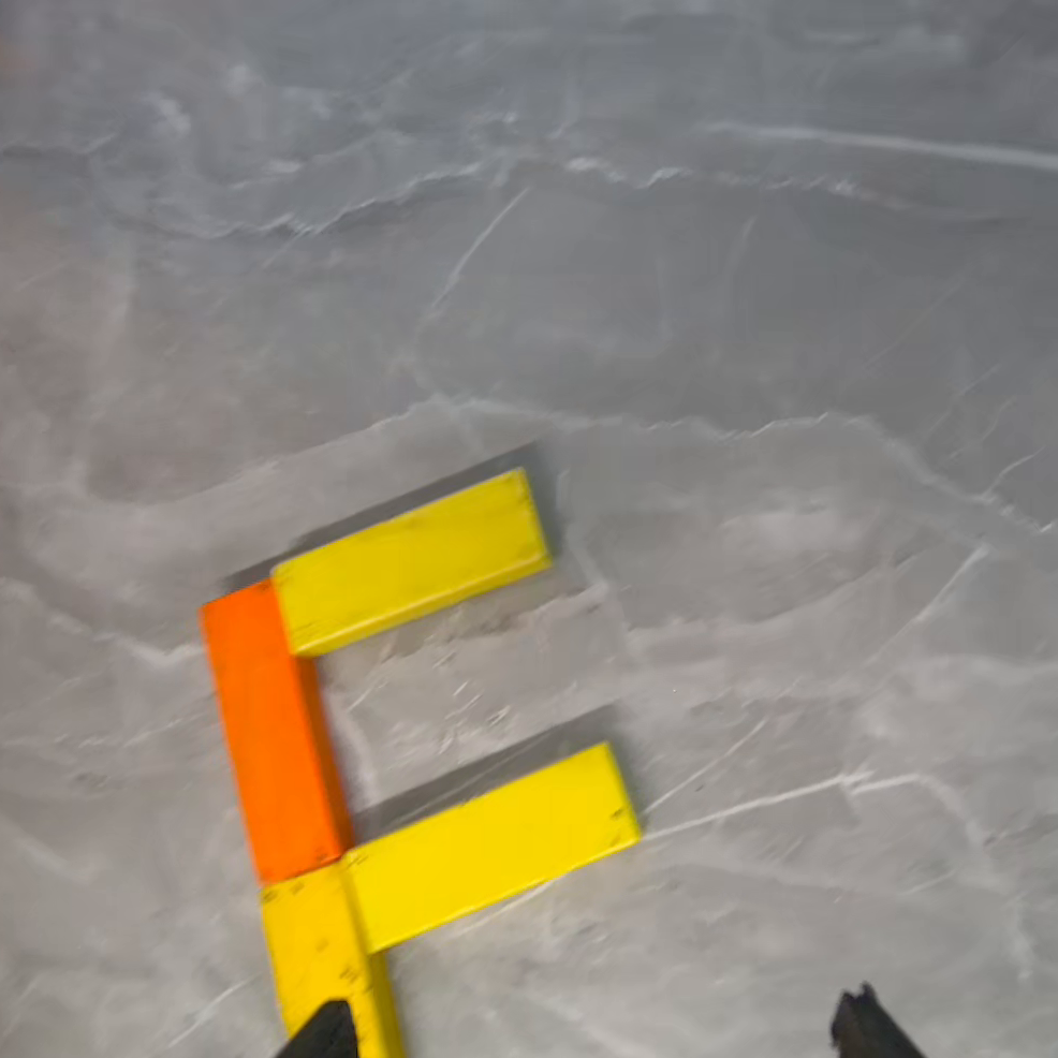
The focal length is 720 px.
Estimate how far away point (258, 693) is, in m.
0.24
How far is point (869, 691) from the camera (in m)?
0.22
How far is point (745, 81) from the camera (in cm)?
25.0
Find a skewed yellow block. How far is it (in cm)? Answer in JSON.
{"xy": [324, 968], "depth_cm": 22.3}
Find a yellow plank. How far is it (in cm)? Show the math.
Location: (453, 547)
Edge pixels: (284, 615), (536, 516)
Size in the image = √((536 - 284)² + (615 - 516)²) = 271 px
Real size ≈ 9.0 cm
Depth = focal length × real size / size in the image = 720 × 9.0 / 271 = 23.9 cm
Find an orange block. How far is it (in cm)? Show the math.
Location: (295, 816)
Edge pixels: (245, 588), (307, 871)
Size in the image = √((307 - 245)² + (871 - 588)²) = 290 px
Real size ≈ 8.9 cm
Depth = focal length × real size / size in the image = 720 × 8.9 / 290 = 22.1 cm
